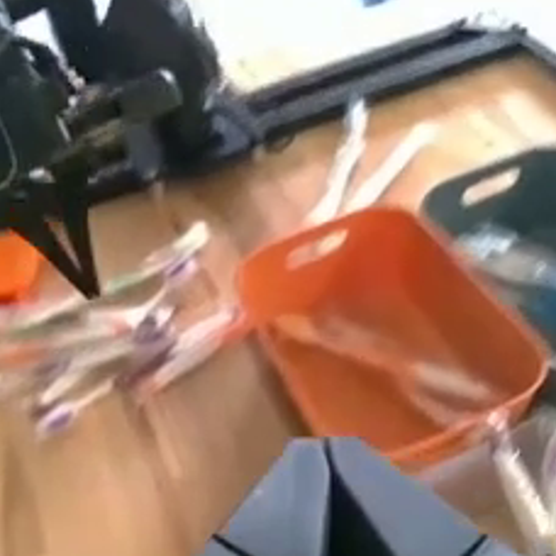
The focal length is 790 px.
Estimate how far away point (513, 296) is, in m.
0.59
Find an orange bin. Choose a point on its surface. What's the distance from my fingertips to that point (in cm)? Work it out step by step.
Where the fingertips would meet: pixel (336, 464), depth ≈ 10.9 cm
Orange bin: pixel (367, 269), depth ≈ 61.5 cm
Forward = object depth - fingertip depth = 61.5 - 10.9 = 50.6 cm
Right of the fingertips ≈ 7.3 cm
Down from the fingertips ≈ -6.5 cm
Distance = sqrt(forward^2 + right^2 + down^2) = sqrt(50.6^2 + 7.3^2 + (-6.5)^2) = 51.5 cm
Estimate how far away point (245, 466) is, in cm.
54.7
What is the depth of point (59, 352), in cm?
63.3
